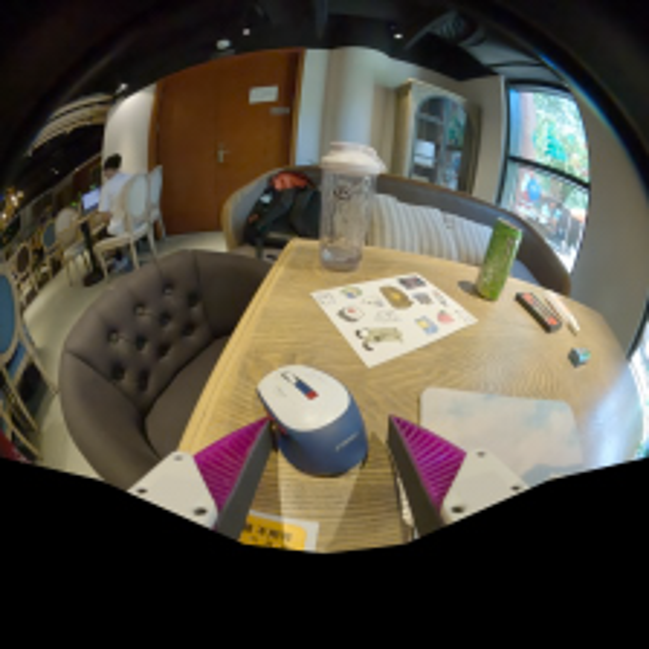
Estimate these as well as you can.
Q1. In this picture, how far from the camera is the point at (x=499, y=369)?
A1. That's 26.7 centimetres.

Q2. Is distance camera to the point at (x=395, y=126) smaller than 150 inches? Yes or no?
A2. Yes.

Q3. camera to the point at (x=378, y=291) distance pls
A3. It's roughly 38.9 centimetres from the lens.

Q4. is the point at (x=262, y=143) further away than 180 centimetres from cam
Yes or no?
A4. Yes.

